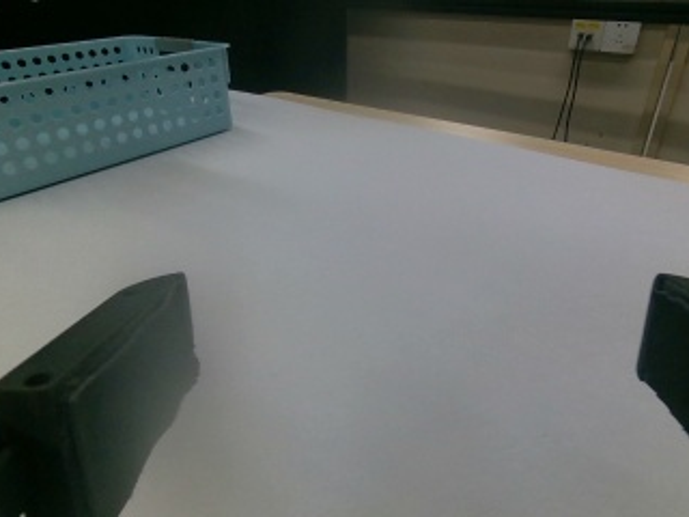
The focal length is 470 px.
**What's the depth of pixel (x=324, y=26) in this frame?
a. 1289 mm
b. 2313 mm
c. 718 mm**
a. 1289 mm

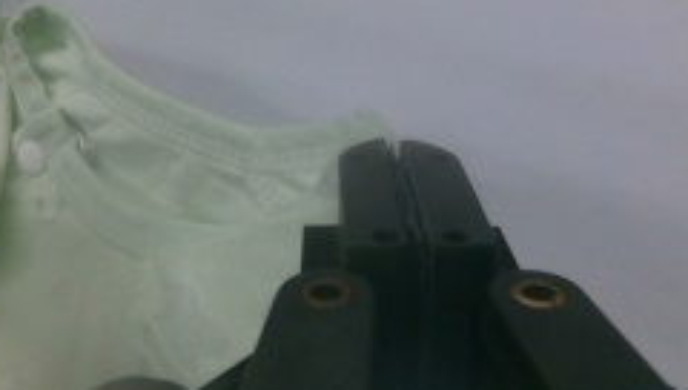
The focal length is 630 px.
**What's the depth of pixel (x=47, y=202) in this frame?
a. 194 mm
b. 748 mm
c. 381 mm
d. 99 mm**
a. 194 mm

